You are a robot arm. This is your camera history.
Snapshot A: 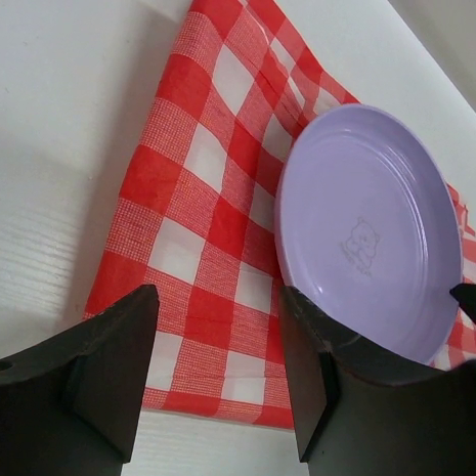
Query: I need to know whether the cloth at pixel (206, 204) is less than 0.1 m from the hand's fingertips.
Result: yes
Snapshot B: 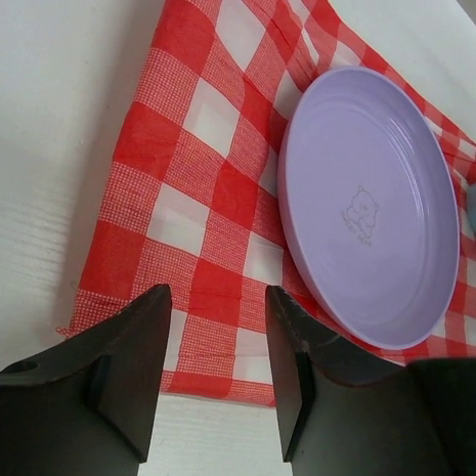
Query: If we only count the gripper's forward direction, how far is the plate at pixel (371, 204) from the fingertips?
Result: roughly 0.138 m
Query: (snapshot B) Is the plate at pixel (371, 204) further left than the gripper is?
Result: no
